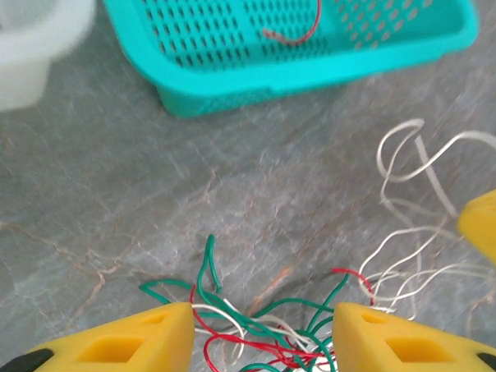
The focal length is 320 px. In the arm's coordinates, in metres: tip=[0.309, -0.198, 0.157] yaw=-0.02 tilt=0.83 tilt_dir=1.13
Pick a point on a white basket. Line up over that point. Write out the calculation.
White basket: at (39, 29)
Going straight down, the gripper lands at: (181, 303)
Error right in the image ≈ -0.080 m
Error up in the image ≈ 0.108 m
Image right, in the arm's axes = (cos(yaw), sin(yaw)) = (cos(-0.02), sin(-0.02)) = (1.000, -0.020)
Image up, in the arm's axes = (-sin(yaw), cos(yaw)) = (0.020, 1.000)
Move = error right × image right + error up × image up = -0.080 × (1.000, -0.020) + 0.108 × (0.020, 1.000) = (-0.078, 0.110) m
New position = tip + move = (0.309, -0.198) + (-0.078, 0.110) = (0.231, -0.088) m
Length of the move = √((-0.078)² + 0.110²) = 0.135 m
Lined up before the move (within 0.02 m)? 0.135 ≥ 0.02, so no
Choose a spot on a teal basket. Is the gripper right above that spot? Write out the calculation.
Teal basket: at (205, 53)
Going straight down, the gripper lands at: (181, 303)
Error right in the image ≈ 0.007 m
Error up in the image ≈ 0.200 m
Image right, in the arm's axes = (cos(yaw), sin(yaw)) = (cos(-0.02), sin(-0.02)) = (1.000, -0.020)
Image up, in the arm's axes = (-sin(yaw), cos(yaw)) = (0.020, 1.000)
Move = error right × image right + error up × image up = 0.007 × (1.000, -0.020) + 0.200 × (0.020, 1.000) = (0.011, 0.200) m
New position = tip + move = (0.309, -0.198) + (0.011, 0.200) = (0.320, 0.002) m
Length of the move = √(0.011² + 0.200²) = 0.200 m
Lined up (within 0.02 m)? 0.200 ≥ 0.02, so no
